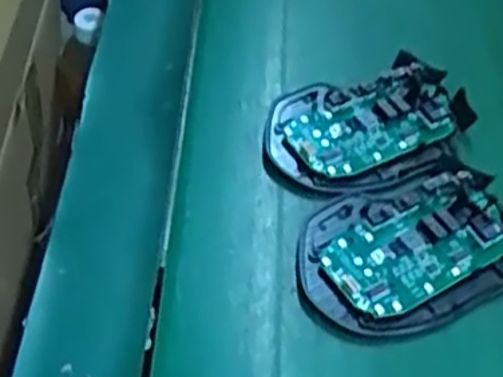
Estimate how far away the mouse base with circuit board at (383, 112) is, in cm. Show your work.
Edge pixels: (270, 165), (465, 91)
Real size ~ 10.8 cm
Size in pixels = sqrt((465 - 270)**2 + (165 - 91)**2) = 209 px
Focal length ~ 830 px
Depth = focal length * real size / size in pixels = 830 * 10.8 / 209 = 42.9 cm
